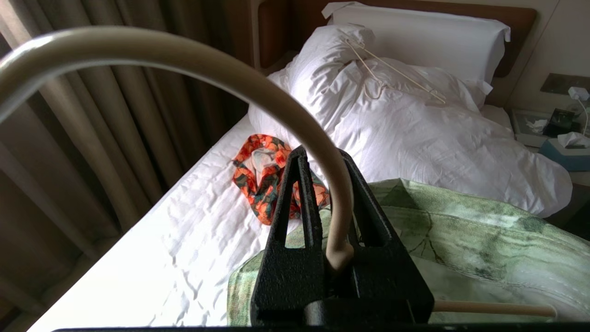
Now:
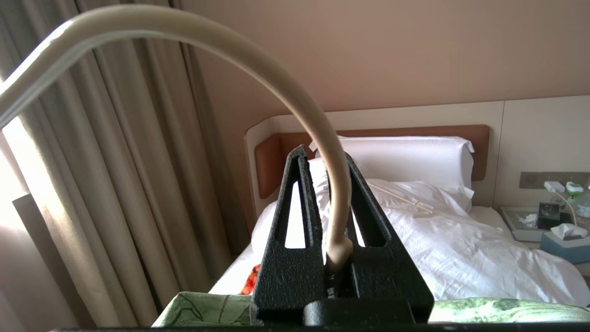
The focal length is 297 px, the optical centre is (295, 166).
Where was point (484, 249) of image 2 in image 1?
[489, 145]
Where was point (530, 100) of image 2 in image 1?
out of view
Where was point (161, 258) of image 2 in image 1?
[155, 120]
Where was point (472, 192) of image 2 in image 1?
[490, 88]
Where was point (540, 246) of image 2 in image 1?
[539, 151]
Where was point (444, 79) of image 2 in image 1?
out of view
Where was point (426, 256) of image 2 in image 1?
[428, 145]
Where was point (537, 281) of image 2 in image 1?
[530, 181]
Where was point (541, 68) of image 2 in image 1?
out of view
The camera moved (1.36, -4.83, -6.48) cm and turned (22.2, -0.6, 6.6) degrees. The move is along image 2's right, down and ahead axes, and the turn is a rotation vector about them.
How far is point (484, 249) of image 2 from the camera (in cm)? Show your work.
Match in image 1: (489, 145)
Lens distortion: small
Without the rotation = (489, 145) rotated by (-22.2, 0.6, -6.6) degrees = (503, 239)
Disparity in x = 503 - 484 = 19 px
Pixels from centre = 503 - 295 = 208 px
Depth = (focal length * move right - pixels from centre * move ahead) / disparity = (297 * 1.36 - 208 * (-6.48)) / 19 = (403.92 - (-1347.84)) / 19 = 1751.76 / 19 = 92.2 cm
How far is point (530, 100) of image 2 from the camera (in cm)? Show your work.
Match in image 1: out of view, so can't triangulate
Depth: about 134.6 cm
